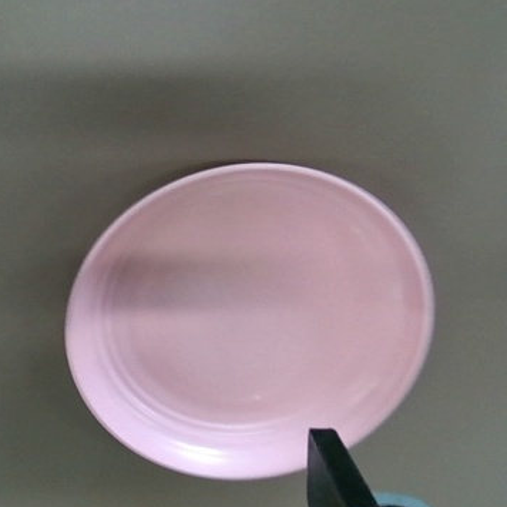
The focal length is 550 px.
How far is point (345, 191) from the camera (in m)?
0.277
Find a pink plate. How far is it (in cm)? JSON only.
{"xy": [248, 321], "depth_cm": 32.2}
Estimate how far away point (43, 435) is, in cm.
34.8
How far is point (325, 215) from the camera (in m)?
0.293
